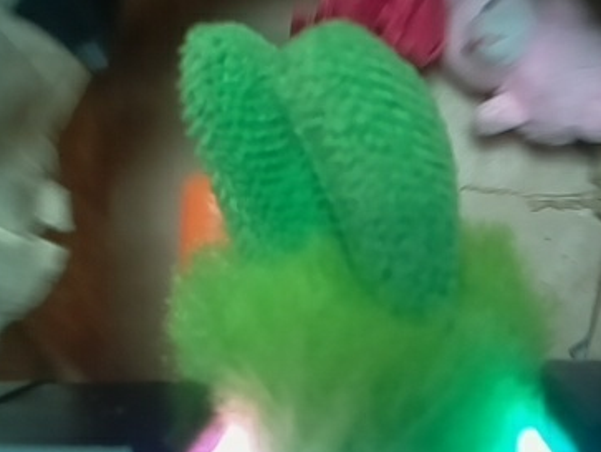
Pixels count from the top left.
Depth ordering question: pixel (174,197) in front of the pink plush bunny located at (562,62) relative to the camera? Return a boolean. false
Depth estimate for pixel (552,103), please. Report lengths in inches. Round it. 7
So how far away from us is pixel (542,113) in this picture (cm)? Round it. 19
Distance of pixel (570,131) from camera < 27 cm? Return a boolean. true
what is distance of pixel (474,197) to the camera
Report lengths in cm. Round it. 21
